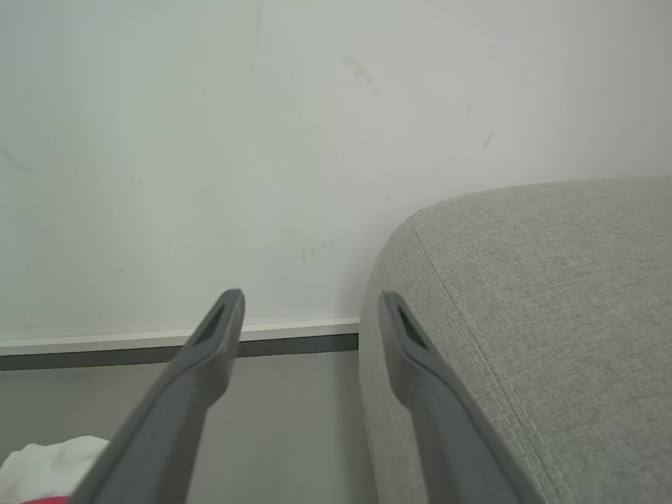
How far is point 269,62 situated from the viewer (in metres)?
0.369

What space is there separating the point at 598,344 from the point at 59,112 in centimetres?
52.0

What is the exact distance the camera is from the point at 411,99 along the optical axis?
40.2 cm

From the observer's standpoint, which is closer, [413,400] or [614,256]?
[413,400]

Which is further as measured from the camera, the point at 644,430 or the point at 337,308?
the point at 337,308

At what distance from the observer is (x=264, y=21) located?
0.351m

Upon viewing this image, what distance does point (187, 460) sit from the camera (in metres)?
0.066

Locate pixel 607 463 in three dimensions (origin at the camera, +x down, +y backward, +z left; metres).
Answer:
(0.076, -0.118, -0.098)

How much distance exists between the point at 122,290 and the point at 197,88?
0.318m

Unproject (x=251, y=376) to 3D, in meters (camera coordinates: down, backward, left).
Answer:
(0.206, -0.545, 0.141)

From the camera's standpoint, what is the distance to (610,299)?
17.0 cm

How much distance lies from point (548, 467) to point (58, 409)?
0.646m

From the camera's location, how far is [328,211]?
1.521 feet

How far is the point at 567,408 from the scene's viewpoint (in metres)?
0.138

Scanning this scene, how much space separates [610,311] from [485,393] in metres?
0.071

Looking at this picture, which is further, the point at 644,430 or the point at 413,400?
the point at 644,430

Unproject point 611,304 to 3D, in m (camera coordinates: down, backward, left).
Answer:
(0.025, -0.168, -0.133)

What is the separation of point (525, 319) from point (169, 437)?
6.84 inches

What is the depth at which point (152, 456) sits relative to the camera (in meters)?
0.056

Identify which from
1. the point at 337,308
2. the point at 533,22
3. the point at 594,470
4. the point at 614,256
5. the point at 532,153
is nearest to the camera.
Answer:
the point at 594,470

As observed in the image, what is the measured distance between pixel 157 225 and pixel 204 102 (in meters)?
0.174

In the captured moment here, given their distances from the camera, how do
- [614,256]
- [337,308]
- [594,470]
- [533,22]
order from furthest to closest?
[337,308], [533,22], [614,256], [594,470]

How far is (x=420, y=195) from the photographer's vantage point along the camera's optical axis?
464 mm
